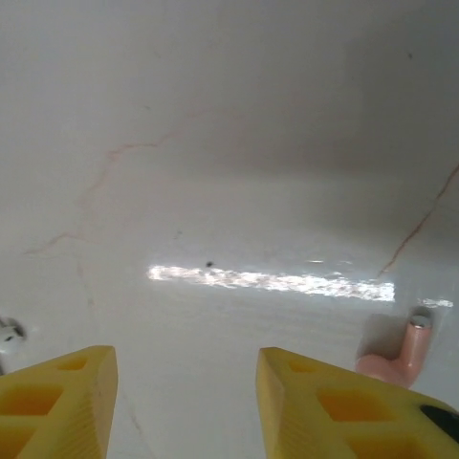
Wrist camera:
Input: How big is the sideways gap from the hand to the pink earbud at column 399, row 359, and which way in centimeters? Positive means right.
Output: 6.9
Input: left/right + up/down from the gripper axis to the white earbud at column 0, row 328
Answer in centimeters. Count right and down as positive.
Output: -11.2, 8.3
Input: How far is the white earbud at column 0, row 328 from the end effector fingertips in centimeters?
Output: 17.5
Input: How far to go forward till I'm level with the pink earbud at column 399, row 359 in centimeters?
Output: 2.0
